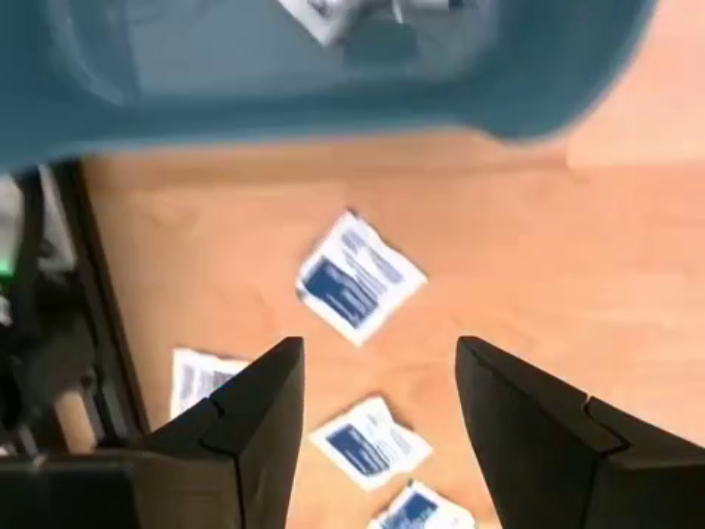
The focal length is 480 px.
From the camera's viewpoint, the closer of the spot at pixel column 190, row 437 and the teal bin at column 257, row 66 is the spot at pixel column 190, row 437.
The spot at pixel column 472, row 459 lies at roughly 256 millimeters from the camera.
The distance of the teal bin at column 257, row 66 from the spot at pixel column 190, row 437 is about 163 millimeters.
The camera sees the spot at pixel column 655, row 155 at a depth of 196 millimeters.
